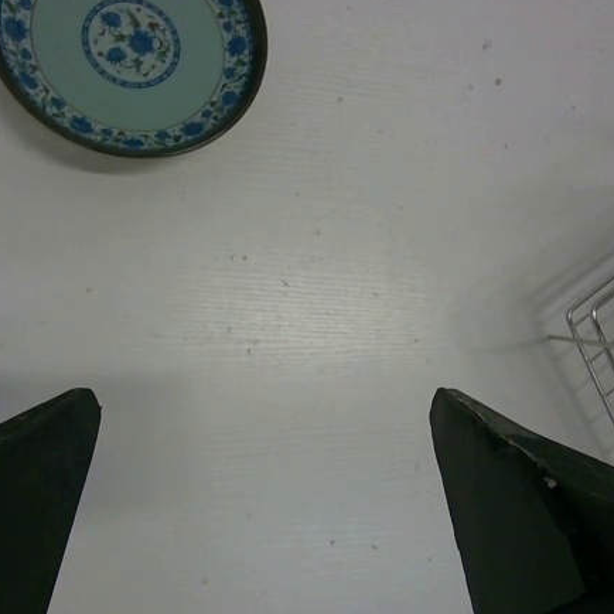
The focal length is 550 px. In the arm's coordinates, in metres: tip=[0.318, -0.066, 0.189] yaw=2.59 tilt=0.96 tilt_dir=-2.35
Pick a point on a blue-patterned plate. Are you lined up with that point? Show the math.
Blue-patterned plate: pixel (142, 74)
Where the gripper would land if it went straight down: (177, 379)
Gap right in the picture: about -0.024 m
Gap up in the picture: about 0.172 m
Picture right, in the arm's axes = (cos(yaw), sin(yaw)) = (cos(2.59), sin(2.59)) = (-0.852, 0.524)
Picture up, in the arm's axes = (-sin(yaw), cos(yaw)) = (-0.524, -0.852)
Move = gap right * picture right + gap up * picture up = -0.024 * (-0.852, 0.524) + 0.172 * (-0.524, -0.852) = (-0.070, -0.159) m
New position = tip + move = (0.318, -0.066) + (-0.070, -0.159) = (0.248, -0.225) m
Length of the move = sqrt((-0.070)^2 + (-0.159)^2) = 0.174 m
Lined up (within 0.02 m)? 0.174 >= 0.02, so no
